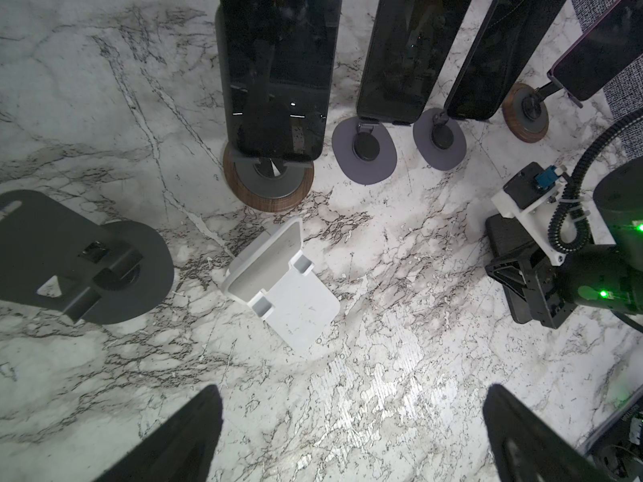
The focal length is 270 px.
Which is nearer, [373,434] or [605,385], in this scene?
[373,434]

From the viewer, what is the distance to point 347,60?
0.348 meters

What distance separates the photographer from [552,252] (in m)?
0.237

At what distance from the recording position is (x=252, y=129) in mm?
222

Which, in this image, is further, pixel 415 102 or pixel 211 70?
pixel 211 70

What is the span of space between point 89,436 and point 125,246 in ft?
0.502

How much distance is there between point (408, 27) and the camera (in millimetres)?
210

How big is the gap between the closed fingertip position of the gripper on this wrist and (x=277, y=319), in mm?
193

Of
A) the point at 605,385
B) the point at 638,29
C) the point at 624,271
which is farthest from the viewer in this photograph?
the point at 605,385

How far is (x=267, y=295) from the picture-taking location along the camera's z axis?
0.911 feet

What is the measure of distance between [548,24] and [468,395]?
1.247ft

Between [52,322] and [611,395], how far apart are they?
0.696m

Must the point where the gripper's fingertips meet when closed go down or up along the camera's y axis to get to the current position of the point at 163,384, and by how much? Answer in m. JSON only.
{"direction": "down", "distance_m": 0.067}

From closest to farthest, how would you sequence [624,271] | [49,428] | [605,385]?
[624,271]
[49,428]
[605,385]

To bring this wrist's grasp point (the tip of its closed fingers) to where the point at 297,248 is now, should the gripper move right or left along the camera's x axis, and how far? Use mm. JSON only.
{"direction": "left", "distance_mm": 29}

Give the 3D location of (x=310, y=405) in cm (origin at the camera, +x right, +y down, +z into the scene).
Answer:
(-0.9, 15.8, 27.6)

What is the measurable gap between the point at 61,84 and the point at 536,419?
40.2cm

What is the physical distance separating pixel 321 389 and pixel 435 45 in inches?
12.60

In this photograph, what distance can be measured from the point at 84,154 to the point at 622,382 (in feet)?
2.468

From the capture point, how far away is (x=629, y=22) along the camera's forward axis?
0.918ft

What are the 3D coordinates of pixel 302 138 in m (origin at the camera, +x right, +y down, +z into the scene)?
(-0.014, -0.079, 0.230)

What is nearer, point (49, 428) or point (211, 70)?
point (49, 428)

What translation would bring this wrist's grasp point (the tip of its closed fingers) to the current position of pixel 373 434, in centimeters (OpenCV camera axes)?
(4.8, 14.4, 19.2)

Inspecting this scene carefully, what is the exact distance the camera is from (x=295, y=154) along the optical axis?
0.784 ft

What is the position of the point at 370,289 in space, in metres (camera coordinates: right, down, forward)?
(0.060, 0.054, 0.308)

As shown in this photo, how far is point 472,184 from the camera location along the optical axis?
14.29 inches

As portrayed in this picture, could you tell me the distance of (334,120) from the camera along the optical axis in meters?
0.332
